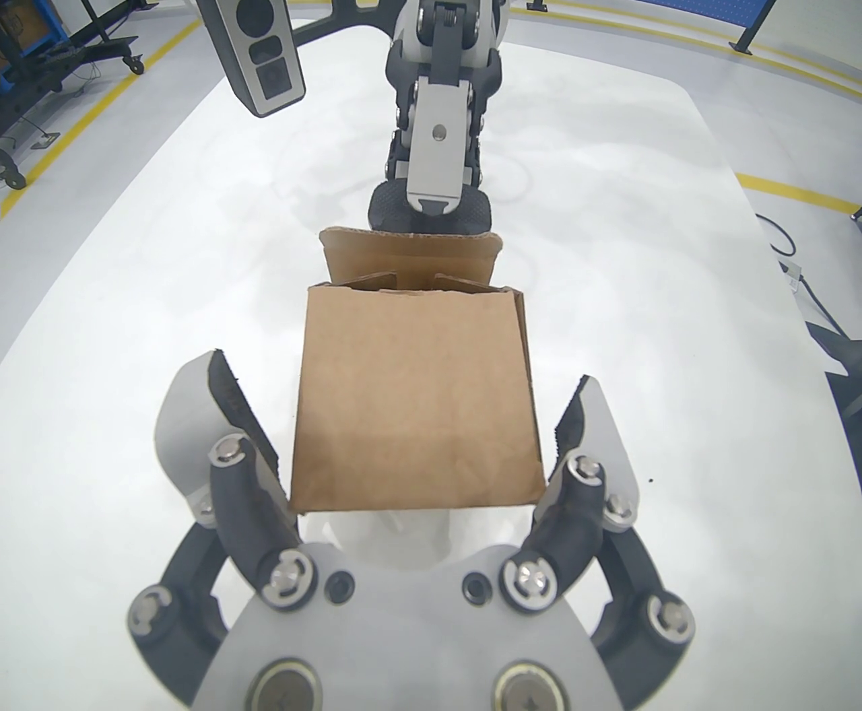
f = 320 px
[INFO] the carton at x=417, y=405 grasp width: 3.2 inches
